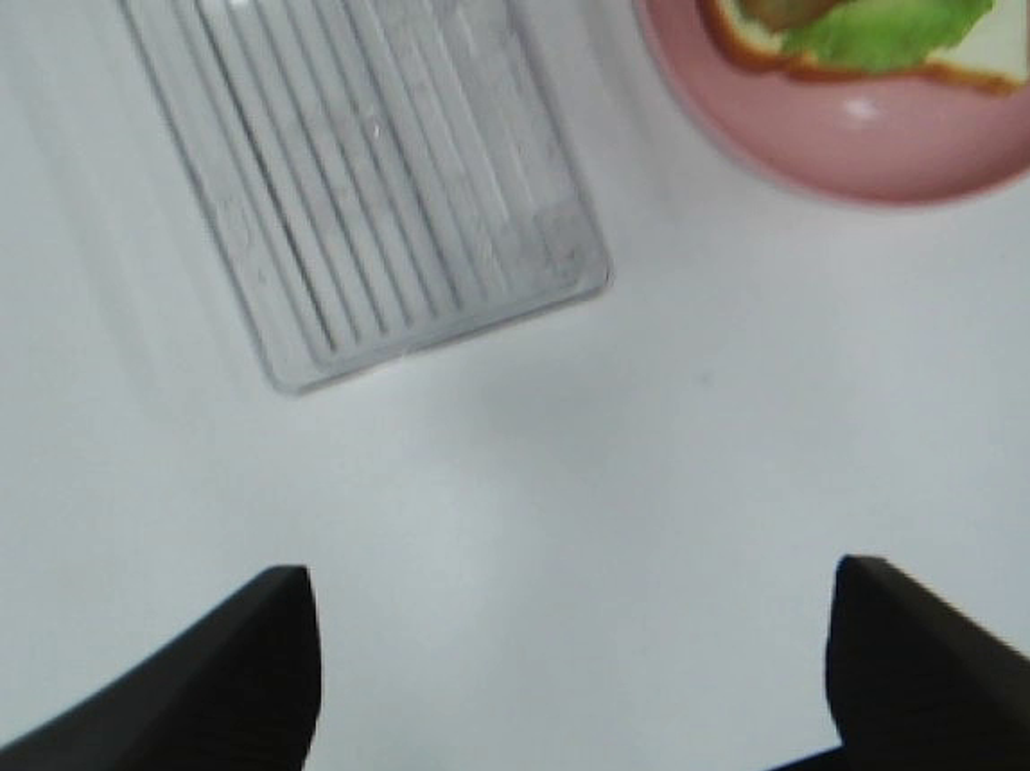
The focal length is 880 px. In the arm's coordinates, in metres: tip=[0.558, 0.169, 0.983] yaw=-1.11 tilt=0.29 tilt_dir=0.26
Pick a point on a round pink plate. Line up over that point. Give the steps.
Round pink plate: pixel (887, 142)
Where the gripper would land: (522, 420)
Error right in the picture ≈ 0.150 m
Error up in the picture ≈ 0.118 m
Picture right, in the arm's axes = (cos(yaw), sin(yaw)) = (cos(-1.11), sin(-1.11)) = (0.445, -0.896)
Picture up, in the arm's axes = (-sin(yaw), cos(yaw)) = (0.896, 0.445)
Move = error right · picture right + error up · picture up = 0.150 · (0.445, -0.896) + 0.118 · (0.896, 0.445) = (0.172, -0.082) m
New position = tip + move = (0.558, 0.169) + (0.172, -0.082) = (0.730, 0.087) m
Distance to move = √(0.172² + (-0.082)²) = 0.191 m
Lined up before the move (within 0.02 m)? 0.191 ≥ 0.02, so no
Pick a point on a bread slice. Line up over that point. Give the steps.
Bread slice: pixel (991, 61)
Where the gripper would land: (522, 420)
Error right in the picture ≈ 0.182 m
Error up in the picture ≈ 0.147 m
Picture right, in the arm's axes = (cos(yaw), sin(yaw)) = (cos(-1.11), sin(-1.11)) = (0.445, -0.896)
Picture up, in the arm's axes = (-sin(yaw), cos(yaw)) = (0.896, 0.445)
Move = error right · picture right + error up · picture up = 0.182 · (0.445, -0.896) + 0.147 · (0.896, 0.445) = (0.213, -0.098) m
New position = tip + move = (0.558, 0.169) + (0.213, -0.098) = (0.771, 0.071) m
Distance to move = √(0.213² + (-0.098)²) = 0.234 m
Lined up before the move (within 0.02 m)? 0.234 ≥ 0.02, so no
